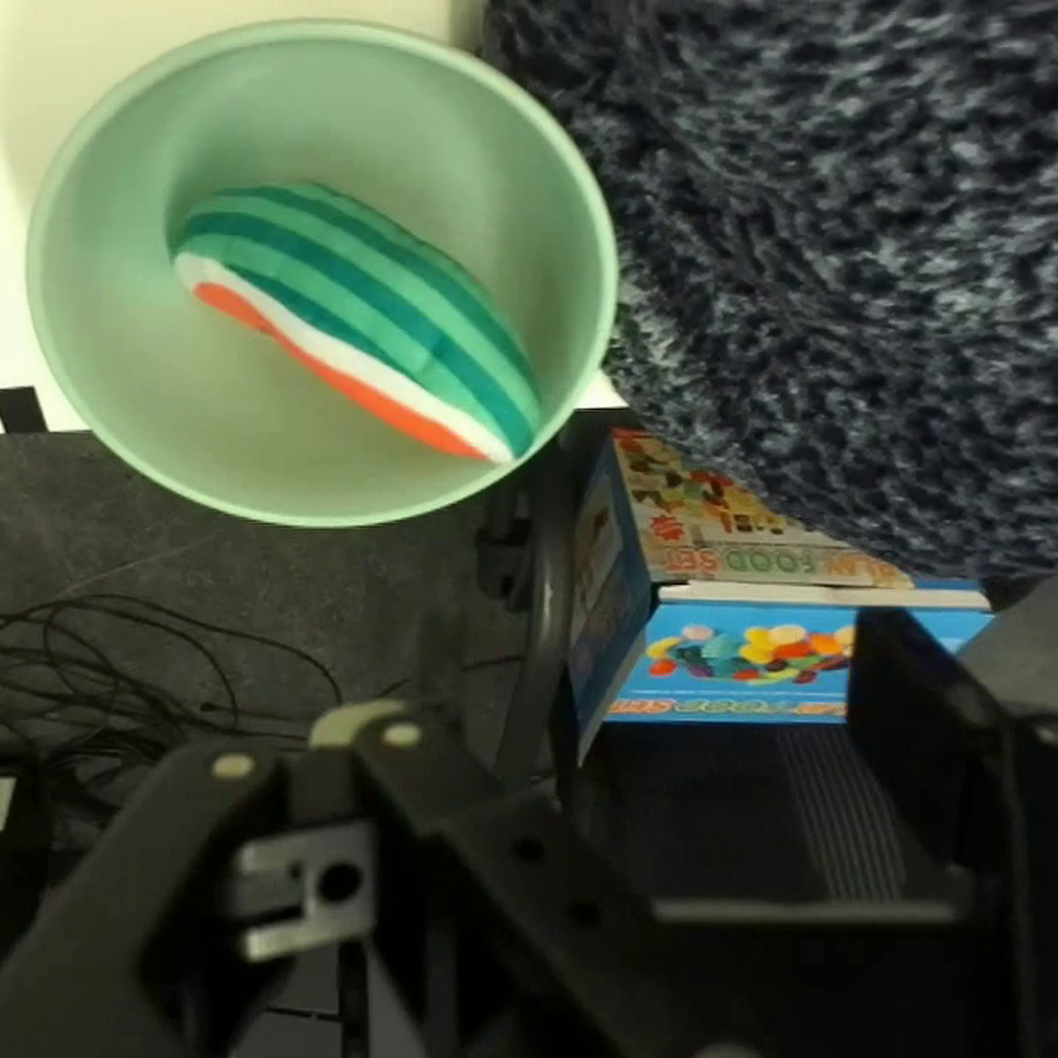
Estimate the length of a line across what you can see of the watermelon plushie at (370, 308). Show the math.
Actual span ~ 12.0 cm
Endpoints: (205, 199), (540, 420)
Span in pixels = sqrt((540 - 205)**2 + (420 - 199)**2) = 401 px
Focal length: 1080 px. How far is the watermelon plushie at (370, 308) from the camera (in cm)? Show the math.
Depth = focal length * actual span / span in pixels = 1080 * 12.0 / 401 = 32.3 cm
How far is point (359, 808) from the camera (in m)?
0.12
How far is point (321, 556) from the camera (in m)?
1.59
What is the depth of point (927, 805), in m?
0.14
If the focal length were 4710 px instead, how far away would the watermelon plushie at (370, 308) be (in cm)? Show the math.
Depth = focal length * actual span / span in pixels = 4710 * 12.0 / 401 = 140.9 cm
